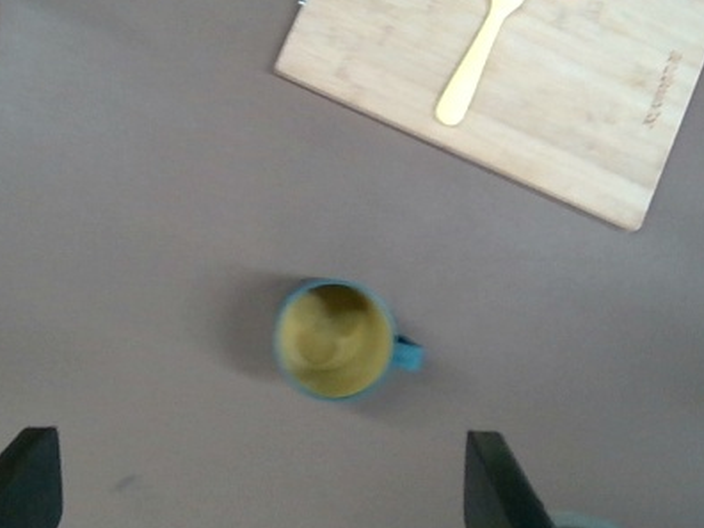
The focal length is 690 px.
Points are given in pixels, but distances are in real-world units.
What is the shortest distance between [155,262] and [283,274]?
0.104 metres

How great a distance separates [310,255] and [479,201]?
0.148 m

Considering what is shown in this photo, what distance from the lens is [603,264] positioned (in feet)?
1.955

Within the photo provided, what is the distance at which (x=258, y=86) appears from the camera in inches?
21.84

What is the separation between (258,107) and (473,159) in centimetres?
18.1

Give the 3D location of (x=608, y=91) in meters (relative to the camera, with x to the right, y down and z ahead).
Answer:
(0.213, -0.144, 0.577)

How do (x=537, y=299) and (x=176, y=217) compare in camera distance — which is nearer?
(x=176, y=217)

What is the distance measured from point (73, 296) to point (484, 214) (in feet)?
1.120

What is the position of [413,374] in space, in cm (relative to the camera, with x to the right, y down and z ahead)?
(4.9, 8.9, 57.6)

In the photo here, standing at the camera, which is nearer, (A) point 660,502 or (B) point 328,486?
(B) point 328,486

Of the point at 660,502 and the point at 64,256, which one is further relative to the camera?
the point at 660,502

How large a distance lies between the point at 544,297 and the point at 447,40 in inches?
9.00

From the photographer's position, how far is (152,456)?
21.67 inches

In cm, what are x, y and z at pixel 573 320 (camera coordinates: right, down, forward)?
(18.4, 4.7, 59.3)

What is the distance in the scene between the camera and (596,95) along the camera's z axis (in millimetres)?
576

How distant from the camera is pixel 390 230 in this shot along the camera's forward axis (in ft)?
1.875

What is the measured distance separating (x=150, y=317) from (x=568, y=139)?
0.370m

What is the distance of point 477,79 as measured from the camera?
55.8cm

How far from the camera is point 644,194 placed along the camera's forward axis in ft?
1.912

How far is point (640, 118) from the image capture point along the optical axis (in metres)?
0.581

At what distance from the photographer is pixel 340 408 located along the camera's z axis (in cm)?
56.9
